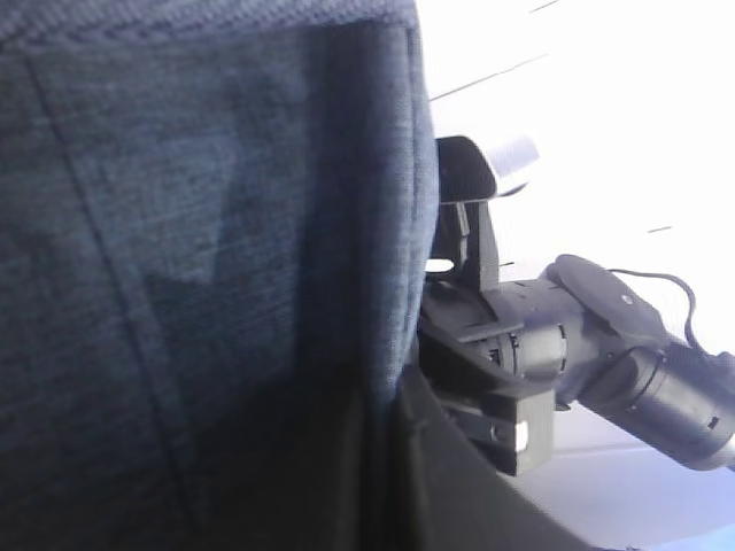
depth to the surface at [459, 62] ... 815 millimeters
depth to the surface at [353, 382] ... 106 millimeters
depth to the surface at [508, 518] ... 68 millimeters
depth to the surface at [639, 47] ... 749 millimeters
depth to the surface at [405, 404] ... 99 millimeters
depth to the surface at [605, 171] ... 809 millimeters
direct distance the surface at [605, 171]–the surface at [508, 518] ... 823 millimeters
